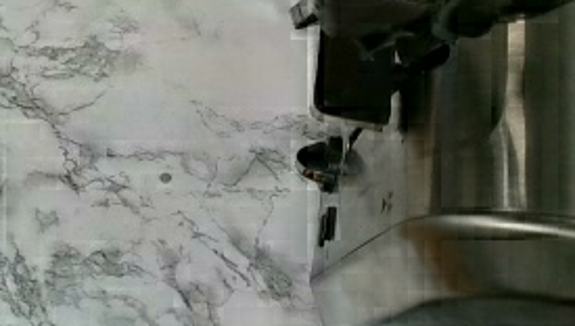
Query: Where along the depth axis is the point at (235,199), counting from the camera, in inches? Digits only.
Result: 14.0
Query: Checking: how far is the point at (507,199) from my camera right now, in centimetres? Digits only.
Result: 18.1
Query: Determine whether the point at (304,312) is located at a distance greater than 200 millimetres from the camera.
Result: Yes
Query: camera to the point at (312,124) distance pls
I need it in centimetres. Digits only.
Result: 37.6
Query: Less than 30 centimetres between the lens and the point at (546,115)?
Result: Yes
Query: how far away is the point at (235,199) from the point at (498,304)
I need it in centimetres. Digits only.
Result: 19.2
